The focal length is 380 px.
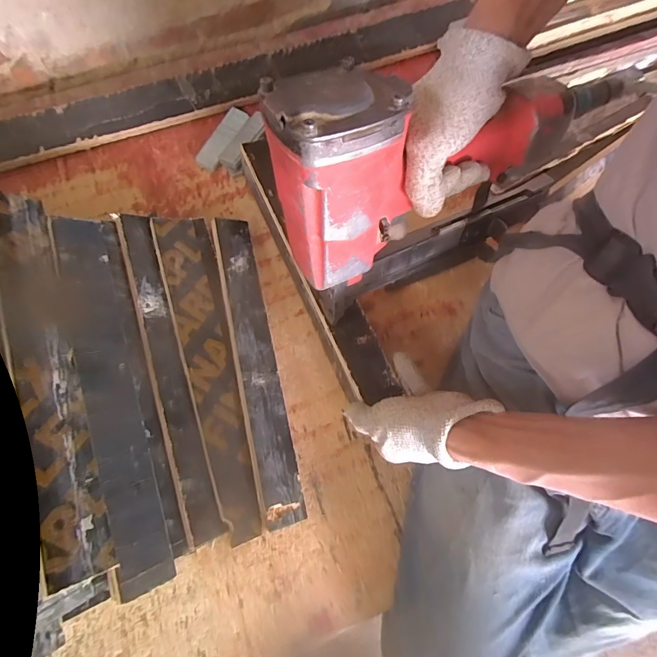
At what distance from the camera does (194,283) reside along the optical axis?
1.456 ft

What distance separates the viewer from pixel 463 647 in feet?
1.18

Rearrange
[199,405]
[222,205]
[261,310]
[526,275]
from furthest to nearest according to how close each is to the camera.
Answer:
[222,205] > [261,310] > [199,405] > [526,275]

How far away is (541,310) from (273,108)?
11.27 inches

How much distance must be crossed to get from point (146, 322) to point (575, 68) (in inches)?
27.71

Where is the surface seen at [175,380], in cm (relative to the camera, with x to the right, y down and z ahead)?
(-16.6, 5.6, 41.5)

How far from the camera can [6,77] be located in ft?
1.78

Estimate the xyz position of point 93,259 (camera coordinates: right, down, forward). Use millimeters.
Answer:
(-251, -74, 409)

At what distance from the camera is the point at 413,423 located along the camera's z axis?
12.83 inches

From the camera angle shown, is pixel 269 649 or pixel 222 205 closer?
pixel 269 649

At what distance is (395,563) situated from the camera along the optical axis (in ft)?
1.43

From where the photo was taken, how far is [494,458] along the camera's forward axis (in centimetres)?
29.0

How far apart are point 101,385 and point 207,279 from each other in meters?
0.16

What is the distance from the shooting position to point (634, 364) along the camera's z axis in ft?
0.99

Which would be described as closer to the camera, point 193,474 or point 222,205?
point 193,474

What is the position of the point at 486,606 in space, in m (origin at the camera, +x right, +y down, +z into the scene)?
(0.149, 0.262, 0.361)

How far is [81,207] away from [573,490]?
620mm

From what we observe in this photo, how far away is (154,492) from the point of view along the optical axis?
35.6 cm

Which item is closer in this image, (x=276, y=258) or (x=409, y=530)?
(x=409, y=530)

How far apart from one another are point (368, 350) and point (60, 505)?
30.8 cm

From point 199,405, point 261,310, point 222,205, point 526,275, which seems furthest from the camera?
point 222,205

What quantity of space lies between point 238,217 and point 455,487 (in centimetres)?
42.3

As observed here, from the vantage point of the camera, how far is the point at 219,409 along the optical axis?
417mm
